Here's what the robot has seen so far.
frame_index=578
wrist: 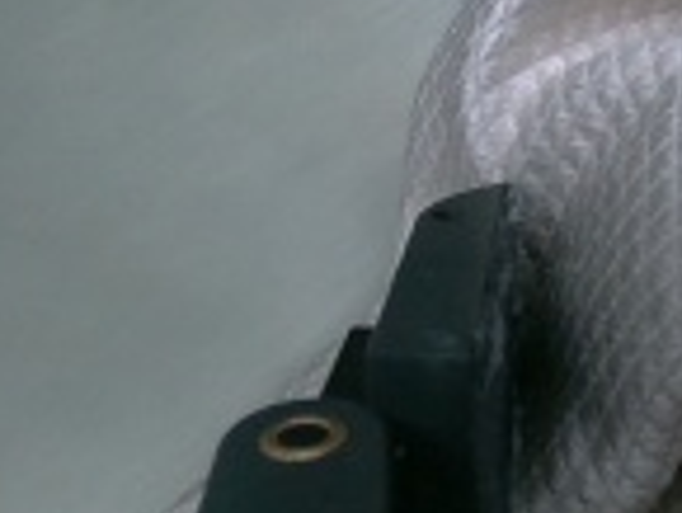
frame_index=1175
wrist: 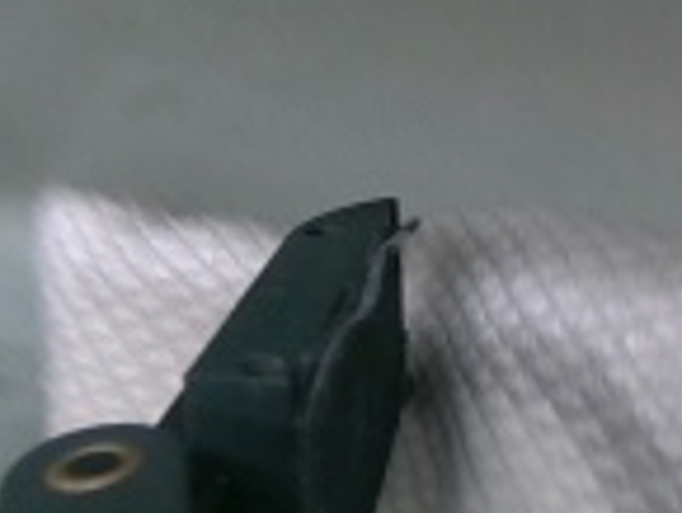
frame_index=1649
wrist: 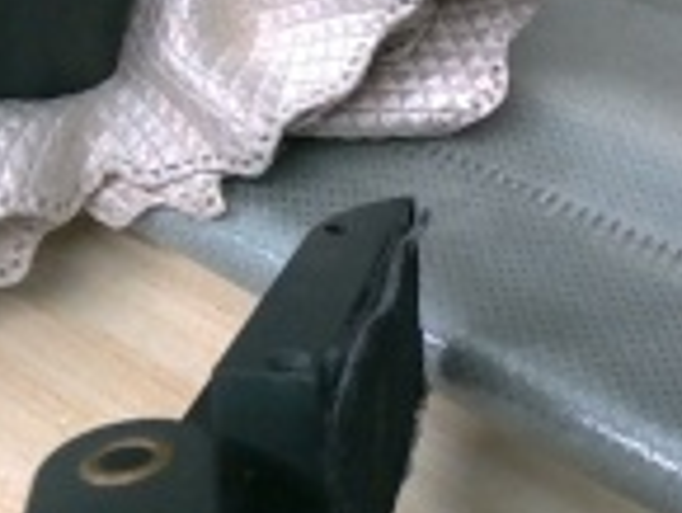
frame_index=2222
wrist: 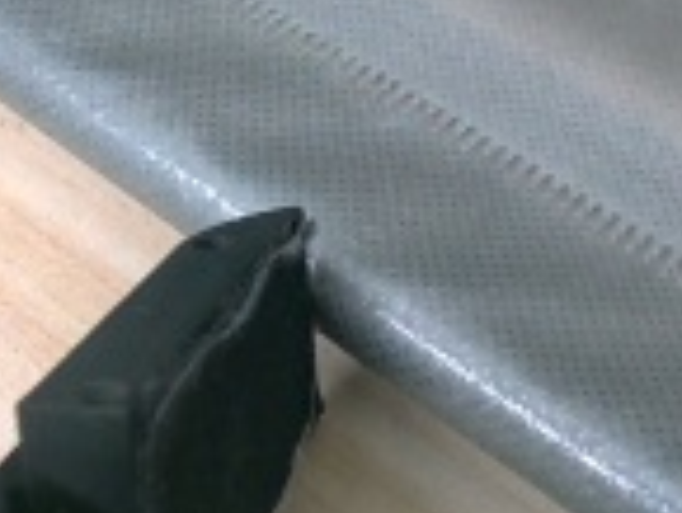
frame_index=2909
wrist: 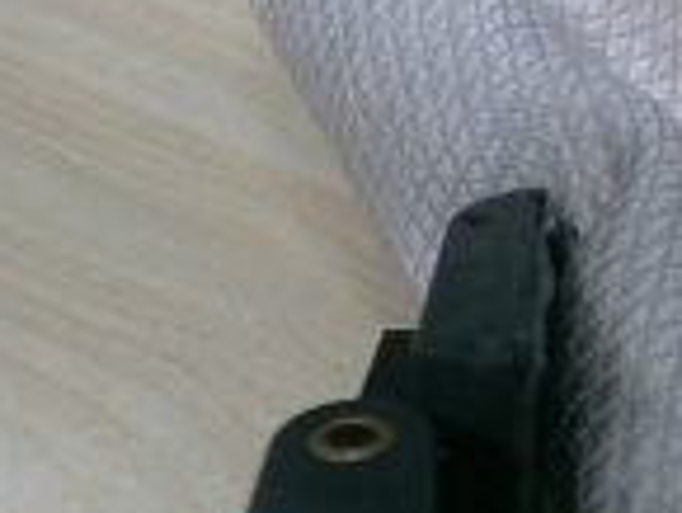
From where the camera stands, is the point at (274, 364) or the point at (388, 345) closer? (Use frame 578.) The point at (388, 345)
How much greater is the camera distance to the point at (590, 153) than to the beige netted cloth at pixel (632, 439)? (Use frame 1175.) 7.5 centimeters
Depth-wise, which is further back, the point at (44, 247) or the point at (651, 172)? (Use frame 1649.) The point at (44, 247)
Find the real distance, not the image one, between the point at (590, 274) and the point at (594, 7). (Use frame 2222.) 3.9 centimeters
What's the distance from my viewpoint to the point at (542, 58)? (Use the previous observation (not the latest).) 11.4 centimeters
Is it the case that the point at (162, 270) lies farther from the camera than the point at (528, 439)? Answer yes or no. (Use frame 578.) Yes
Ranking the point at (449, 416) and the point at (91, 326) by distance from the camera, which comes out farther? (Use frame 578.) The point at (91, 326)
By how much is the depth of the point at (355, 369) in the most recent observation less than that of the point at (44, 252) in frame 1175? 3.4 centimeters
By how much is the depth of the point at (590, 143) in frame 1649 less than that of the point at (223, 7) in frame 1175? 5.5 centimeters
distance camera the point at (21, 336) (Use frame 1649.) 14.7 centimeters
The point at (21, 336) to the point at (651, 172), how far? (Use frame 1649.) 8.5 centimeters
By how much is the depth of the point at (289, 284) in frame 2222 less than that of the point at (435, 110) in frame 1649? 3.4 centimeters
